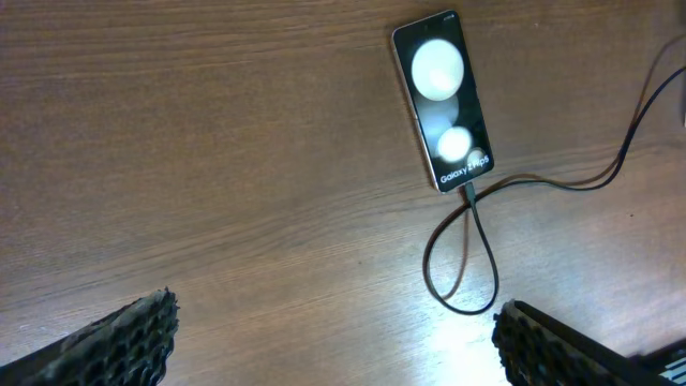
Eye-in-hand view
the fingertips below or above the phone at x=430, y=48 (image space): below
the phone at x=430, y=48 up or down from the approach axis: up
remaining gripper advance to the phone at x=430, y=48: 10.9 in
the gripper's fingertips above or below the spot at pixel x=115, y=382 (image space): above
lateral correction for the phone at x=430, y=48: right
